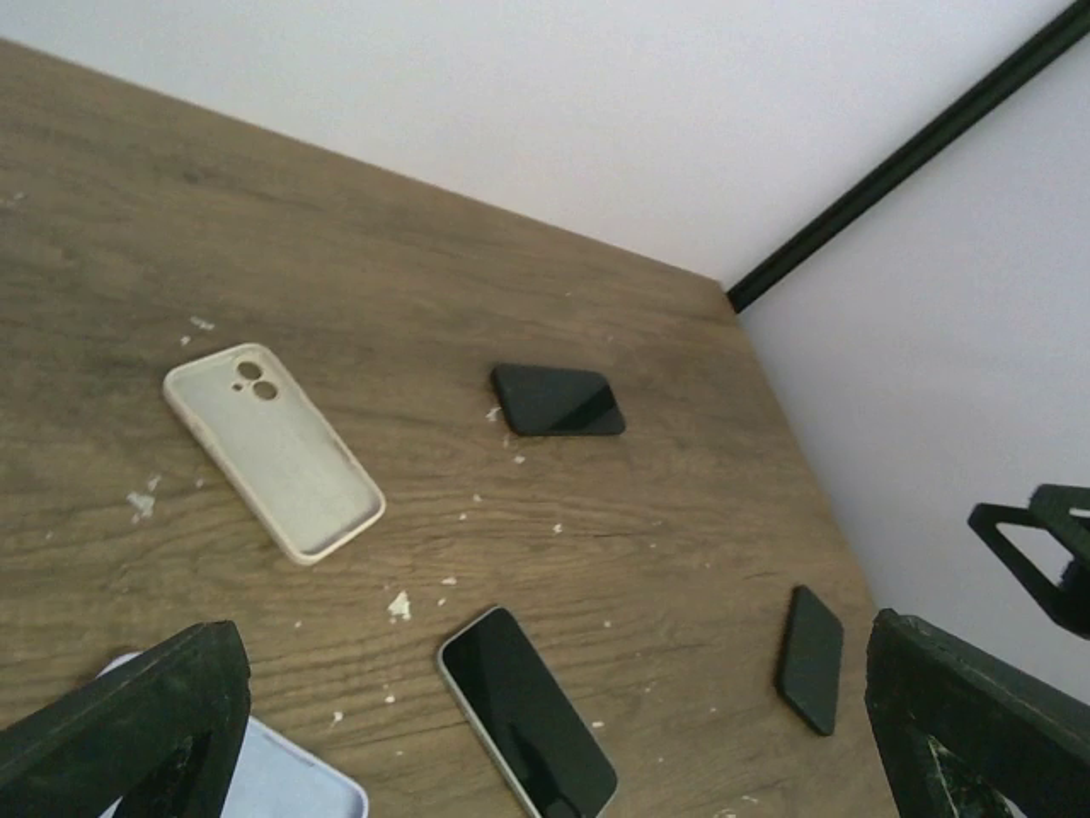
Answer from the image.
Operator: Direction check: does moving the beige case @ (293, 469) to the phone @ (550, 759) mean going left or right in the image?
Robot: right
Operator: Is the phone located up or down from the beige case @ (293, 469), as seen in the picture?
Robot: down
